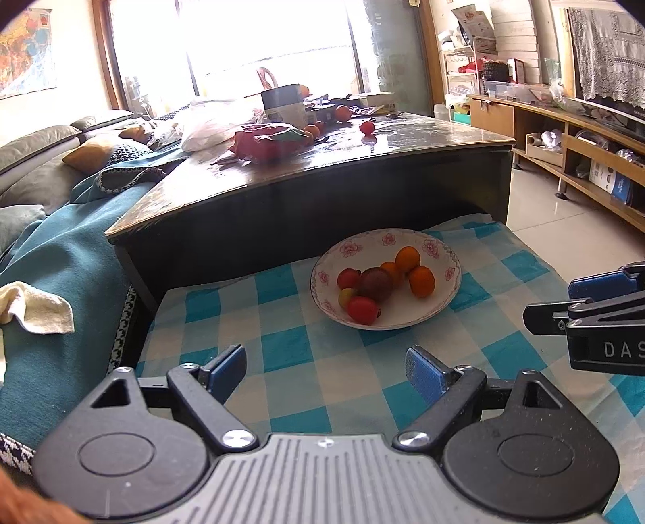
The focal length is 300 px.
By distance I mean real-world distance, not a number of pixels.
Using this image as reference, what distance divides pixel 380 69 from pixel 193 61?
1.699 metres

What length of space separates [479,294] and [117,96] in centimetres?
302.3

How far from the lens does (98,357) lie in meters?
0.282

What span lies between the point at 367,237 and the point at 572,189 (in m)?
1.345

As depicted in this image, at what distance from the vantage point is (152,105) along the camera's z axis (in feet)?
6.888

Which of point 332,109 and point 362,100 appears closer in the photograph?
point 332,109

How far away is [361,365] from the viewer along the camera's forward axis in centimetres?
30.0

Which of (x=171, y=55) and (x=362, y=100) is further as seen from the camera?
(x=171, y=55)

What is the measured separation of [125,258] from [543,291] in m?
0.588

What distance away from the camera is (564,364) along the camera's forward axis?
0.744 feet

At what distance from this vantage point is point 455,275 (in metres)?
0.327

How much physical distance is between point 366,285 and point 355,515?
0.295 metres

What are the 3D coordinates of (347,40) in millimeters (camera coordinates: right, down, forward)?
(208, -2150, 2057)

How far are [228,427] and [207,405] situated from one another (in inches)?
0.47

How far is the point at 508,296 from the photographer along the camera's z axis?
31.8 cm

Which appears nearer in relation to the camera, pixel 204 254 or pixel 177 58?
pixel 204 254

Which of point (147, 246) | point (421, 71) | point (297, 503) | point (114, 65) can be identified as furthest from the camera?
point (421, 71)

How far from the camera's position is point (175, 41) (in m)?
1.792

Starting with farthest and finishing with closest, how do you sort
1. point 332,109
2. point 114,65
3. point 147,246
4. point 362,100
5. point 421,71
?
point 421,71
point 114,65
point 362,100
point 332,109
point 147,246

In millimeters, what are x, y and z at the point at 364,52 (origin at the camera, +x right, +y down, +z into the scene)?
(360, -2061, 2132)

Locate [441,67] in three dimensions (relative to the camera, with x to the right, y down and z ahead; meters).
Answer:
(1.008, -1.827, 1.960)

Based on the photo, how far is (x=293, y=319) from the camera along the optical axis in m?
0.369

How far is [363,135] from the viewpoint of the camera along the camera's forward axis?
1.649 ft
